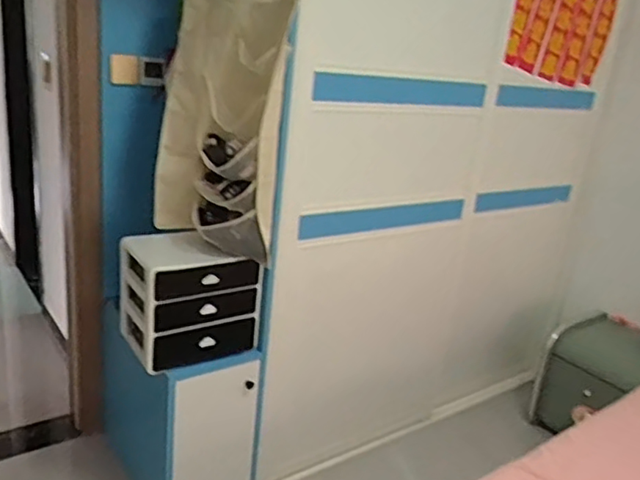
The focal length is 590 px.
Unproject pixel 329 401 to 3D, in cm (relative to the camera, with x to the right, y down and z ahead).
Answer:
(3.6, 58.7, 212.4)

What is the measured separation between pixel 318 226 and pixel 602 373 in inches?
58.64

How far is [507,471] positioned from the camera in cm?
139.7

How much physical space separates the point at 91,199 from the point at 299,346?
2.806 ft

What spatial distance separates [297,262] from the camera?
5.897ft

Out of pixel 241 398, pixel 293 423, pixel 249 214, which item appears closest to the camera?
pixel 249 214

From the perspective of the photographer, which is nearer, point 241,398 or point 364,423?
point 241,398

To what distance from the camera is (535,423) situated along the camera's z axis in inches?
97.38

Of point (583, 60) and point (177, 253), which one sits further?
point (583, 60)

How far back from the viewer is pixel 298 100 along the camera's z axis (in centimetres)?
170.6

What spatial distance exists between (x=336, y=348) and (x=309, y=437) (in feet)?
1.12

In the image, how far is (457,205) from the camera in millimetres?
2090

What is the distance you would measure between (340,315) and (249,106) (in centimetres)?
80.4

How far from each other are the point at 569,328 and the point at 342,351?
1028mm

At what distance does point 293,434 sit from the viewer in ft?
6.79

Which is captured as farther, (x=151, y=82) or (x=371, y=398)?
(x=371, y=398)

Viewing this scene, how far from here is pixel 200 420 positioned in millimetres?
1813

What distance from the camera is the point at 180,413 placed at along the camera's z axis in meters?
1.78

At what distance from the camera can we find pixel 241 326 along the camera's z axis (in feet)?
5.71

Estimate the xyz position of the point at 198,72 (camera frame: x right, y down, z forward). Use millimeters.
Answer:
(-345, -477, 1665)

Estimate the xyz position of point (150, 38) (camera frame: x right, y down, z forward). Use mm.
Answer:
(-559, -665, 1935)

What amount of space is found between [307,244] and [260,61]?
1.781 ft

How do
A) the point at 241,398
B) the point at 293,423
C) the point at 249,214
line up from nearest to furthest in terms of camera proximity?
the point at 249,214, the point at 241,398, the point at 293,423
